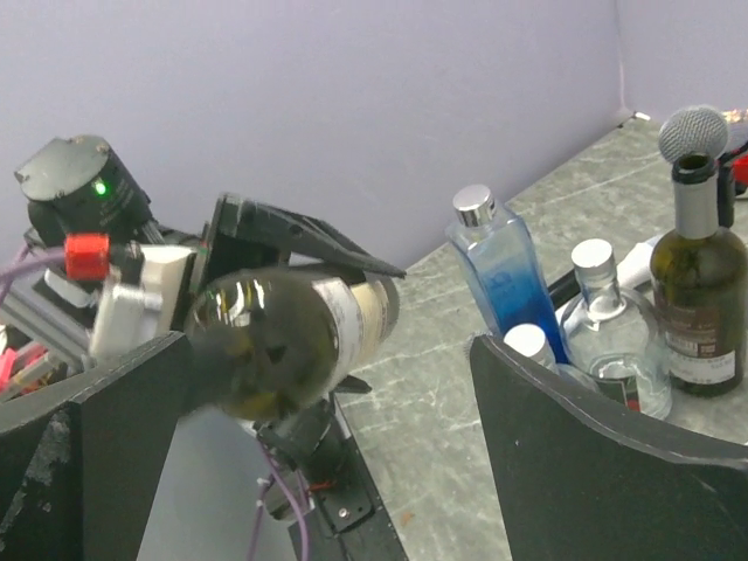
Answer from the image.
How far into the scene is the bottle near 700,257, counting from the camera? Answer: ~42.1 centimetres.
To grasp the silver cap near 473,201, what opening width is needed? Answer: ~3.4 centimetres.
